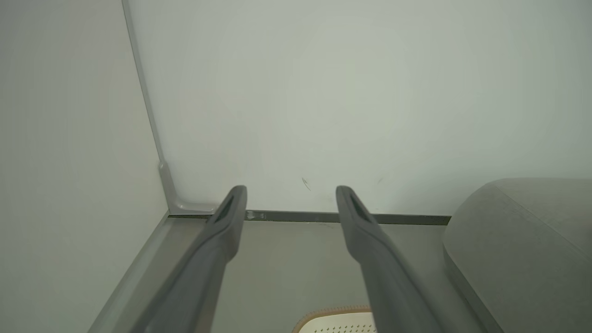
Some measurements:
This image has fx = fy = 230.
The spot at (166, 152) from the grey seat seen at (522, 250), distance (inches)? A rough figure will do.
I'd say 39 inches.
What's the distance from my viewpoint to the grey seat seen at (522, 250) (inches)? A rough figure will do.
The depth is 17 inches.
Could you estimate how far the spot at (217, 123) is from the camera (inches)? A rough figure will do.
That's 29 inches.
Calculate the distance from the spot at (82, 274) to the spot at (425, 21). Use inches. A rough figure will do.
My estimate is 40 inches.
